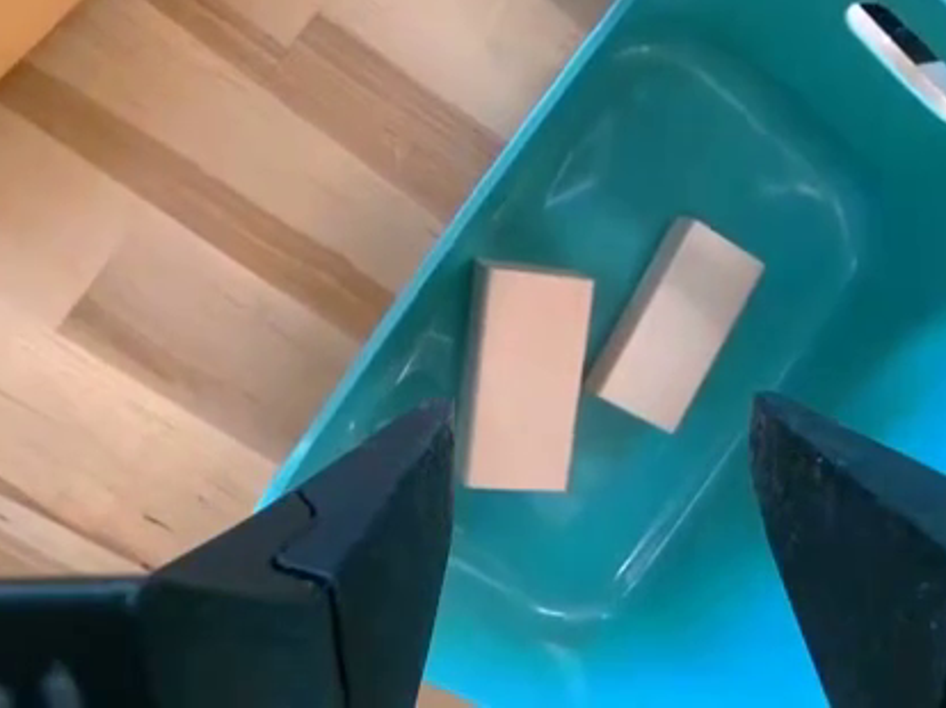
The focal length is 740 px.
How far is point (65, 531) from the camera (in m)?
0.209
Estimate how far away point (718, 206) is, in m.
0.238
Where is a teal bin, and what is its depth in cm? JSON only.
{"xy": [723, 115], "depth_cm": 23.4}
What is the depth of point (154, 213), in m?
0.203
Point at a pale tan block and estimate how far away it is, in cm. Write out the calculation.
Position in the image: (652, 366)
Edges: (628, 410), (722, 237)
Span in pixels = √((722 - 628)² + (410 - 237)²) = 197 px
Physical span ≈ 6.0 cm
Distance from the camera = focal length × physical span / span in pixels = 740 × 6.0 / 197 = 22.5 cm
